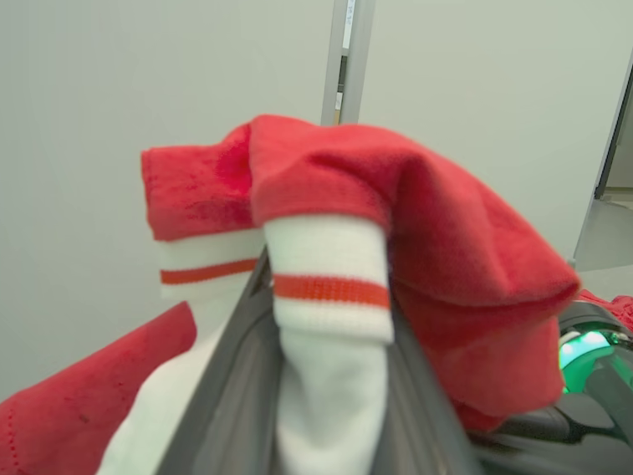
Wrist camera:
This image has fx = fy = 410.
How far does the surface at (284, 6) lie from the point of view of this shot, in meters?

0.69

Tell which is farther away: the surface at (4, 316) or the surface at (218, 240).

surface at (4, 316)

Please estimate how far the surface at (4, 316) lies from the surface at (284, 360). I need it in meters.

0.77

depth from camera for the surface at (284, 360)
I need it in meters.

0.07

